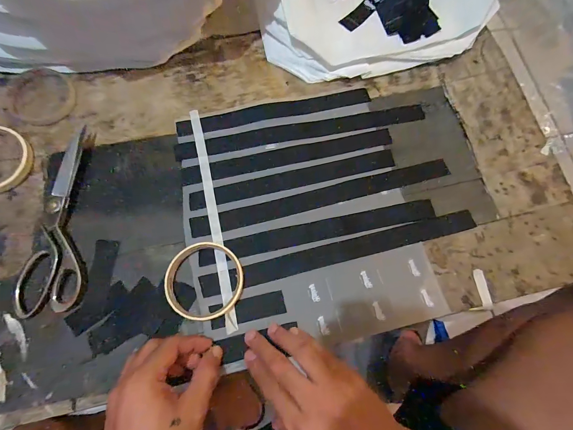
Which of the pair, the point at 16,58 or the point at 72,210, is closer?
the point at 72,210

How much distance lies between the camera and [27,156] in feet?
1.220

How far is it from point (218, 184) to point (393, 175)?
0.764 feet

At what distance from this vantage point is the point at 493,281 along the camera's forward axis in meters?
0.344

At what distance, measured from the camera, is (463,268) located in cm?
35.1

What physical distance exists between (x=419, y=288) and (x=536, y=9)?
1267 millimetres

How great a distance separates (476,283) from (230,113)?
1.269 ft

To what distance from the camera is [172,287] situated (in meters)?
0.325

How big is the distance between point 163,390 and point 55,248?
21.6cm

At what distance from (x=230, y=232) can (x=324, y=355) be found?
0.173 meters

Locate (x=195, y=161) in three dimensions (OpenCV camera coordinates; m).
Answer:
(-0.123, -0.072, 0.389)

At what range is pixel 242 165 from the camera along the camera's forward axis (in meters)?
0.391

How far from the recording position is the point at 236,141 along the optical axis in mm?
398

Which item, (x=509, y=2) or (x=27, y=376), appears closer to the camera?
(x=27, y=376)

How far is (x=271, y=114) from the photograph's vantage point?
1.359 feet

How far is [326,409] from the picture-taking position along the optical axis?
0.251 meters

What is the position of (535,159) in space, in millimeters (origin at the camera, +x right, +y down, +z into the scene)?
(340, -75, 393)

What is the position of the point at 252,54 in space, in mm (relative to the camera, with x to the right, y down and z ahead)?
(-52, -246, 443)

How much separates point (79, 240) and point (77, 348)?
0.120 metres

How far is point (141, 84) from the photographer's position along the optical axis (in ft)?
1.395

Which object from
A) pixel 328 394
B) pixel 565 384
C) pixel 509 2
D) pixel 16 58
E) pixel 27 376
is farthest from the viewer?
pixel 509 2

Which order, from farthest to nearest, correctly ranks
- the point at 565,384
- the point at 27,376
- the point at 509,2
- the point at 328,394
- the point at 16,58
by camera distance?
the point at 509,2 > the point at 16,58 > the point at 565,384 > the point at 27,376 > the point at 328,394

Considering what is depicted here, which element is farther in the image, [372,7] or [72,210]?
[372,7]
